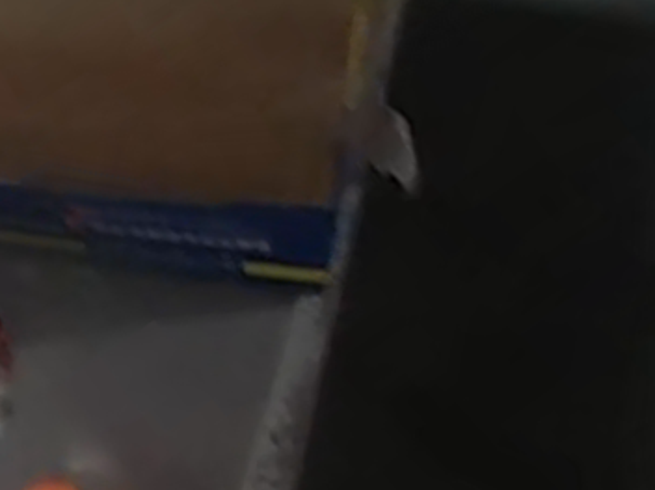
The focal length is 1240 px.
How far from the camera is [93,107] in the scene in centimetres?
53.9

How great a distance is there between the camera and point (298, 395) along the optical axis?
628 millimetres

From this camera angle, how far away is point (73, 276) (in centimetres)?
63.2

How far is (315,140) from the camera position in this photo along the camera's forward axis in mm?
553

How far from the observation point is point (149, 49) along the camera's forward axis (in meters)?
0.508

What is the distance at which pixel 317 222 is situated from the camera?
596mm

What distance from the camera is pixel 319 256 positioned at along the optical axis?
61.4 cm

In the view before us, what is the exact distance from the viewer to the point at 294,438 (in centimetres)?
61.4

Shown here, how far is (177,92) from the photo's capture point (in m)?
0.528

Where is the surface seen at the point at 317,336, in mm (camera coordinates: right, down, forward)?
(-6, 47, 640)

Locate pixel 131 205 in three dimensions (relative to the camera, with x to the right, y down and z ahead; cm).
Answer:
(-9.5, -1.9, 59.8)

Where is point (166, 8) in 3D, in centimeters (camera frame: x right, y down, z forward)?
(-6.4, -9.3, 49.0)
